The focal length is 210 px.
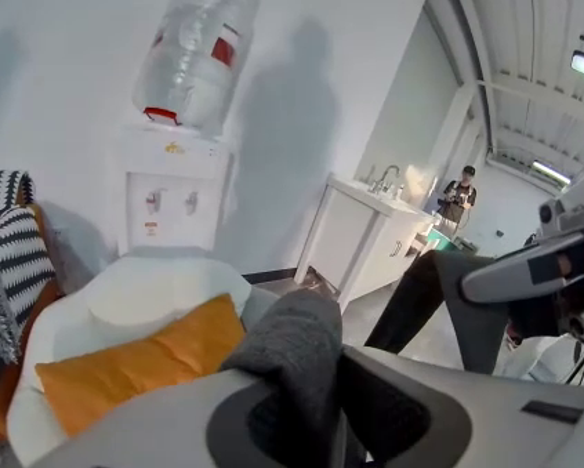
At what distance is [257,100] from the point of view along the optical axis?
0.821 meters

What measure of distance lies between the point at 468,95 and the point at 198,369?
11.677 ft

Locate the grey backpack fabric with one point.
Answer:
[297,354]

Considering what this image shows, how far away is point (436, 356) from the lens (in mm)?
1100

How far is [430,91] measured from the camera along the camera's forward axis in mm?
1607

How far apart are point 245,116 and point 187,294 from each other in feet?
2.389

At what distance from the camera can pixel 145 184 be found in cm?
49.8

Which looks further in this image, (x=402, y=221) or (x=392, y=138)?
(x=392, y=138)

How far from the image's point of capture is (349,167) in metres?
1.340

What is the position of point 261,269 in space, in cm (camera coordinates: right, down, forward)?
(-19.7, 22.9, 132.9)

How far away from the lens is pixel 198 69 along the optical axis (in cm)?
45.6

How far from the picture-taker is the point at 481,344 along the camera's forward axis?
0.102 m

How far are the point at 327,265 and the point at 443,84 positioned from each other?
2392mm

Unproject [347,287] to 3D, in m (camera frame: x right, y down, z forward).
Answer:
(0.325, 0.321, 1.182)

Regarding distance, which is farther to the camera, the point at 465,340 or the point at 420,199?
the point at 420,199

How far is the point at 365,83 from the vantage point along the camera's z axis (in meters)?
1.051

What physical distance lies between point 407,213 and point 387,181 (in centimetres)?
51.3
